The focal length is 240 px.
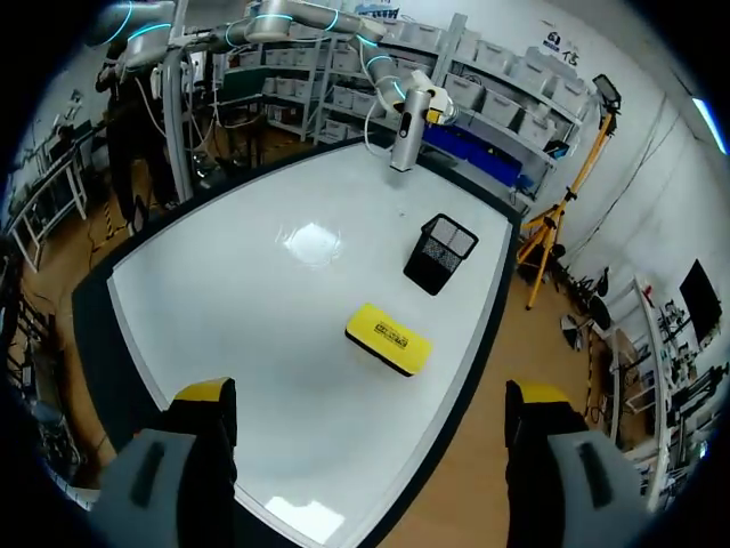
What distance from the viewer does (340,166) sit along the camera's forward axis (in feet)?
1.996

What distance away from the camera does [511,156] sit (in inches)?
68.96

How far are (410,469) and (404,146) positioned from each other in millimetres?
548

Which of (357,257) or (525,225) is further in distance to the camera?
(525,225)

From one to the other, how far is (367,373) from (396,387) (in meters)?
0.041

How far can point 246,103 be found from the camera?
1.193 metres

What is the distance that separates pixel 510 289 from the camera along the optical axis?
1.642 metres

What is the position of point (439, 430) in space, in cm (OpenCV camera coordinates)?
(8.7, 19.2, 25.3)

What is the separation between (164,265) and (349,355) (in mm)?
351

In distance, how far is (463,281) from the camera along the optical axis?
431 mm

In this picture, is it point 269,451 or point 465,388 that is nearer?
point 269,451

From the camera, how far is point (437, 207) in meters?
0.577

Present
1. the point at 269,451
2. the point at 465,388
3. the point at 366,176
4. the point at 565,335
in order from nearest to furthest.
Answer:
1. the point at 269,451
2. the point at 465,388
3. the point at 366,176
4. the point at 565,335

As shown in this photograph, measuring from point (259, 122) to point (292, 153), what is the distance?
78.9 centimetres

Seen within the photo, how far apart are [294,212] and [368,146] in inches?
18.21

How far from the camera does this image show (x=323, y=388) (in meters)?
0.262

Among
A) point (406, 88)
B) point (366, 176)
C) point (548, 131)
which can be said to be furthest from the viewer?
point (548, 131)

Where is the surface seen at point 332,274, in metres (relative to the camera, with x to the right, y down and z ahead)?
(-0.060, -0.008, 0.372)

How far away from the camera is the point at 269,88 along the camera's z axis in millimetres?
2237

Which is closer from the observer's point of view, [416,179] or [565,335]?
[416,179]

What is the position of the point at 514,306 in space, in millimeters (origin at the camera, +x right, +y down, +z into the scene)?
(1063, 199, 1540)

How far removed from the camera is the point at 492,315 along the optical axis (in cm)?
39.3

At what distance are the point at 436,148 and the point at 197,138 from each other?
182.3 cm
